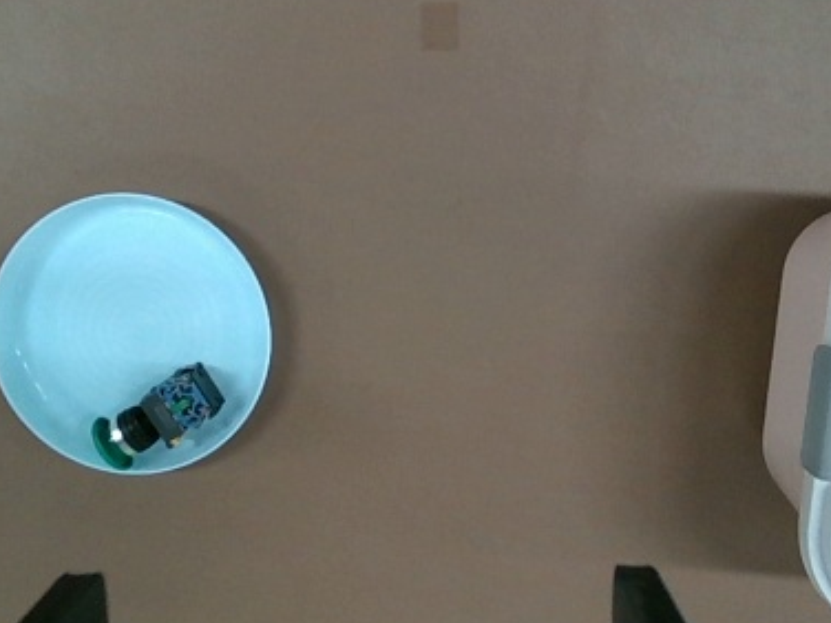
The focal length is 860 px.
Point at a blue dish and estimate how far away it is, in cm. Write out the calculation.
Pixel: (71, 277)
Endpoints: (27, 231), (231, 436)
Span in pixels = √((231 − 27)² + (436 − 231)²) = 289 px
True span ≈ 18.6 cm
Distance from the camera = focal length × true span ÷ span in pixels = 860 × 18.6 ÷ 289 = 55.3 cm
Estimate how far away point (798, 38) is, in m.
0.533
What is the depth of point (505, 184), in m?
0.550
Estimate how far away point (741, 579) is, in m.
0.579
